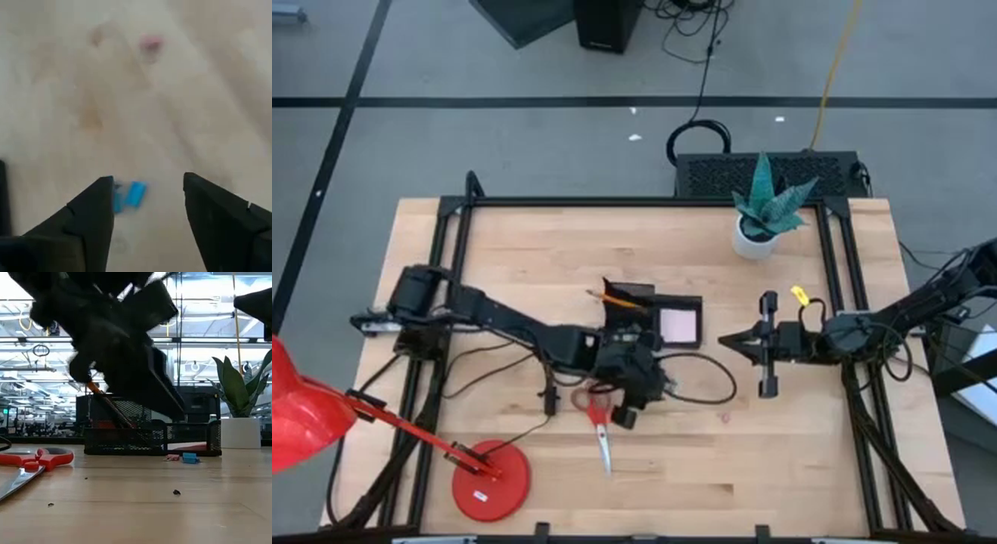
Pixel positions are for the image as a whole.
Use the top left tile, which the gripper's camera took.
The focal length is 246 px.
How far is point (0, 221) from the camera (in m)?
0.172
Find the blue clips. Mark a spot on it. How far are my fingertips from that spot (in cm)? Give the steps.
Where the fingertips would meet: pixel (147, 181), depth ≈ 11.0 cm
Blue clips: pixel (130, 194), depth ≈ 15.9 cm
Ahead = object depth − fingertip depth = 15.9 − 11.0 = 4.9 cm
Right of the fingertips ≈ -0.6 cm
Down from the fingertips ≈ 1.7 cm
Straight-line distance = √(ahead² + right² + down²) = √(4.9² + (-0.6)² + 1.7²) = 5.2 cm
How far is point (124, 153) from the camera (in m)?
0.176
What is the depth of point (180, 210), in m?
0.153
